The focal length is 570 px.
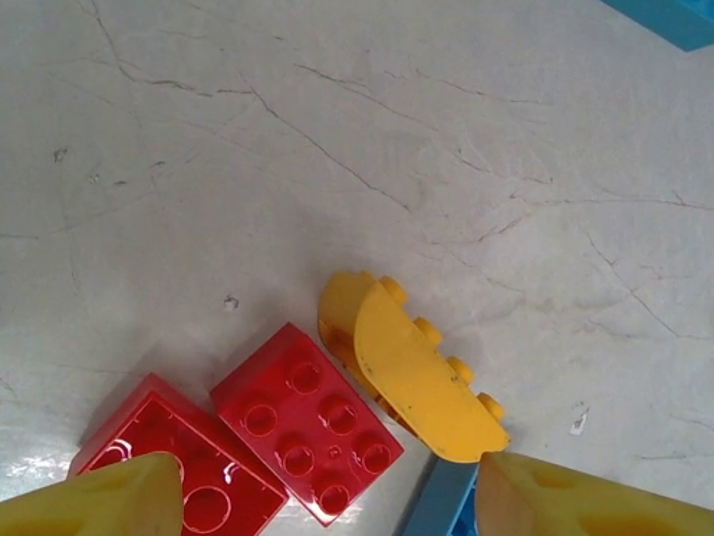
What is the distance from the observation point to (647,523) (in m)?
0.071

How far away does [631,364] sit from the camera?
219 millimetres

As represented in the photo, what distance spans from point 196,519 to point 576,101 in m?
0.179

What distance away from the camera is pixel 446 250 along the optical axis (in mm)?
187

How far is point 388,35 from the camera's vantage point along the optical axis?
0.568 feet

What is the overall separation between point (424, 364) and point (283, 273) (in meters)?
0.049

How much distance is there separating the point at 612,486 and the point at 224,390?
0.351 feet

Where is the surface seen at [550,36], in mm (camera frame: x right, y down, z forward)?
(65, -78, 194)

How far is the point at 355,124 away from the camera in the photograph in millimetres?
172

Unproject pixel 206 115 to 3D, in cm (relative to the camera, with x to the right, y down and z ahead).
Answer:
(-4.2, -4.3, 15.6)

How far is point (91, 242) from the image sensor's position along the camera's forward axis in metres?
0.148

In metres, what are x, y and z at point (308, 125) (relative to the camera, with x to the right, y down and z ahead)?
(-0.015, -0.042, 0.167)

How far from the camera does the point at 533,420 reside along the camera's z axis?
8.08 inches

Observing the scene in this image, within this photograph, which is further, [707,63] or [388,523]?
[707,63]

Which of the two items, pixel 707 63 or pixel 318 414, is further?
pixel 707 63

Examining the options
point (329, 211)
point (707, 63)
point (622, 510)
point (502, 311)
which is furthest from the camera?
point (707, 63)

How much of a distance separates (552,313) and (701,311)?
72mm

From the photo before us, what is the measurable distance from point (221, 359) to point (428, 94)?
0.104m

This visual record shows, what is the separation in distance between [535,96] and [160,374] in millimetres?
150

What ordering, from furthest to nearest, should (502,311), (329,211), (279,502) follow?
1. (502,311)
2. (329,211)
3. (279,502)

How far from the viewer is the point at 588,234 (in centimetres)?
20.6

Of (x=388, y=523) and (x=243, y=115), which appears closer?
(x=243, y=115)

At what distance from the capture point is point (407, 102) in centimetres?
17.7
